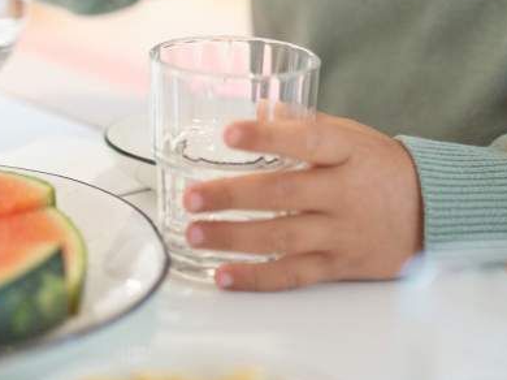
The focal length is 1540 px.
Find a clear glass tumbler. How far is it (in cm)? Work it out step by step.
Position in the image: (203, 120)
Endpoints: (174, 268), (250, 39)
Size in pixels = √((250 − 174)² + (268 − 39)²) = 241 px
Real size ≈ 9.6 cm
Depth = focal length × real size / size in pixels = 1540 × 9.6 / 241 = 61.3 cm
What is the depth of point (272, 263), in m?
0.599
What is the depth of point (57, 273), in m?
0.525
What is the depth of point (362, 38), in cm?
90.8
